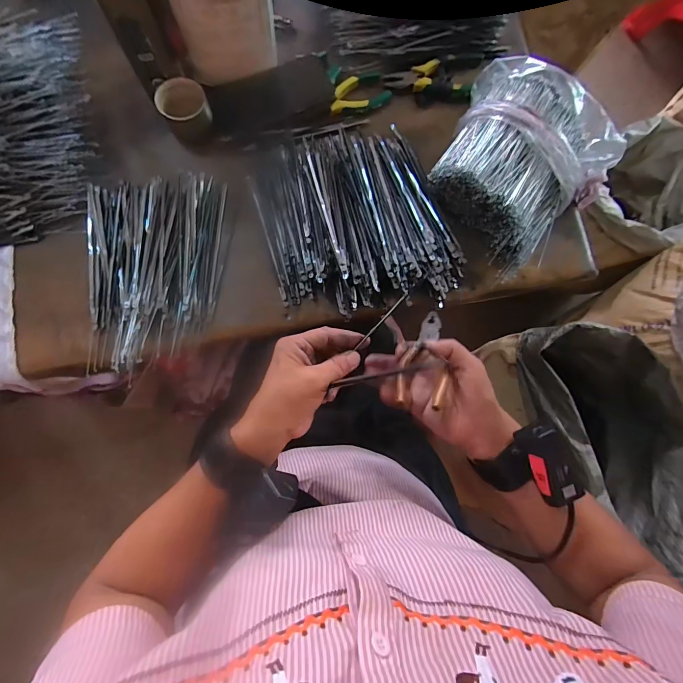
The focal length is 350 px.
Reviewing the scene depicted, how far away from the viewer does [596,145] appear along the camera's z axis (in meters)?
0.459

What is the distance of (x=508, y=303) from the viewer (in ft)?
4.029

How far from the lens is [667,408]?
62.2cm

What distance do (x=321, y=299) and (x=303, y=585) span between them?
1.045 feet

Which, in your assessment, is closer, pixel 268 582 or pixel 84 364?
pixel 268 582

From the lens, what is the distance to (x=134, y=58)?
0.434m

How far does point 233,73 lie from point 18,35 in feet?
0.834

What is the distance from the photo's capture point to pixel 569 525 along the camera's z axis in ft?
1.033

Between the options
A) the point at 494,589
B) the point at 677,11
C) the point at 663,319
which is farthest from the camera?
the point at 677,11

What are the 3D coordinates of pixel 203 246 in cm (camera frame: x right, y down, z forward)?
(-18.2, -12.6, 46.5)

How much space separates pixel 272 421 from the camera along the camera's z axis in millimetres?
299

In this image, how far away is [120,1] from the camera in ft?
1.232

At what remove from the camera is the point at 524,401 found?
1.932 ft

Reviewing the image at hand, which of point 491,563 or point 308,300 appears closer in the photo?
point 491,563

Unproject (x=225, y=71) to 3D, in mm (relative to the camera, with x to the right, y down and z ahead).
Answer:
(-161, -376, 490)

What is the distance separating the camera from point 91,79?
48.8 cm

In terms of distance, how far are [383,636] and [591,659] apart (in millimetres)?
109

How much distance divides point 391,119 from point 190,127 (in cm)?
28.8

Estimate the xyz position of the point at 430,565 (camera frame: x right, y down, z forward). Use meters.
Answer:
(0.065, 0.163, 0.256)

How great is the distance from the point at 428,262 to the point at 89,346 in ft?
1.436

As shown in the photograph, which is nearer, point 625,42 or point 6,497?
point 6,497

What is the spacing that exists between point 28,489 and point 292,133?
1.175m

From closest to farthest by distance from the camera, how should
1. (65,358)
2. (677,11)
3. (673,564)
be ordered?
(65,358) < (673,564) < (677,11)
